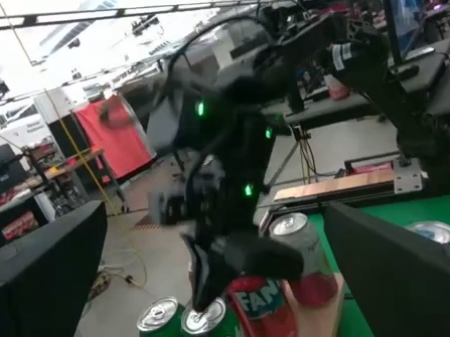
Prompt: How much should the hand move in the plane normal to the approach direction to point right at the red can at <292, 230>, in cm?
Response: Move the gripper 13.1 cm to the right and 18.6 cm down.

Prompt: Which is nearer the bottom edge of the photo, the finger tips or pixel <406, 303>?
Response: Pixel <406, 303> is closer to the bottom edge than the finger tips.

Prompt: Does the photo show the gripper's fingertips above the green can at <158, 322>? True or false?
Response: True.

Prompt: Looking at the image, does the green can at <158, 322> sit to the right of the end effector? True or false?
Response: False.

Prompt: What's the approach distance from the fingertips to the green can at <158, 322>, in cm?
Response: The green can at <158, 322>: 19.2 cm.

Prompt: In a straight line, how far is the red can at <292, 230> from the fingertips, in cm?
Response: 36.3 cm.

